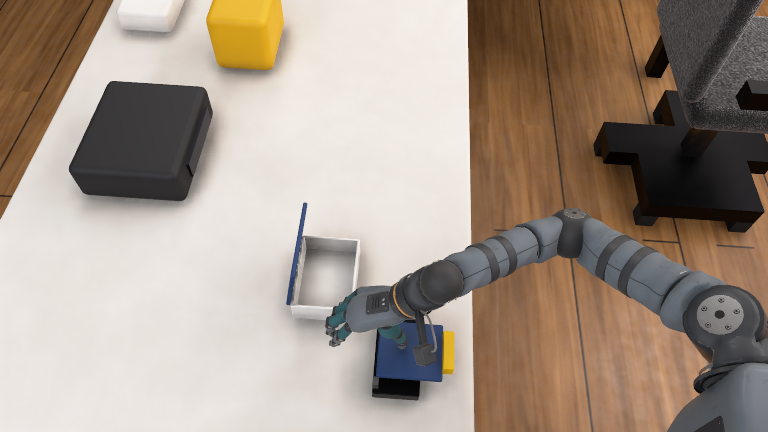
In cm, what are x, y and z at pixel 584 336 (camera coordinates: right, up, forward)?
(63.5, -38.2, 192.3)

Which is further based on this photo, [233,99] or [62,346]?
[233,99]

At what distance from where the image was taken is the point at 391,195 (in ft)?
4.181

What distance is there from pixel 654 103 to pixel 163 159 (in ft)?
6.802

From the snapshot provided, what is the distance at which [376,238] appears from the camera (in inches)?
47.76

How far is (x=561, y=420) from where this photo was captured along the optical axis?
1.771 m

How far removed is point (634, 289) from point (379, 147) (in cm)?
66.4

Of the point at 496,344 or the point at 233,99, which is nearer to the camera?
the point at 233,99

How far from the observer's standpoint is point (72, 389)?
1.028 m

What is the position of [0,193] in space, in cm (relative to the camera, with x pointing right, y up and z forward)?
(-137.9, 8.1, 218.4)

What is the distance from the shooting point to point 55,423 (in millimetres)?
995

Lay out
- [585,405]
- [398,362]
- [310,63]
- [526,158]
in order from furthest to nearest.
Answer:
[526,158]
[585,405]
[310,63]
[398,362]

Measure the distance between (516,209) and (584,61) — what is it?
892 millimetres

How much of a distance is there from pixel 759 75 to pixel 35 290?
1986 millimetres

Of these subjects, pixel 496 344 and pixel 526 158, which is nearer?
pixel 496 344

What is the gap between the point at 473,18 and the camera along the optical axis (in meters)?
2.807

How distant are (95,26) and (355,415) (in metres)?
2.413

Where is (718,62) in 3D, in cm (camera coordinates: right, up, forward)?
(88.2, 40.5, 160.1)

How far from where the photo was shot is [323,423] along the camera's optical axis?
100.5 cm

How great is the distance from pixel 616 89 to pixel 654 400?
133.0 cm

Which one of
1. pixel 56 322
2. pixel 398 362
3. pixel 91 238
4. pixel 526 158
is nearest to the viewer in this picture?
pixel 398 362

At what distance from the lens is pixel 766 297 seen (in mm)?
2017

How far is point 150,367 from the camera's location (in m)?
1.052
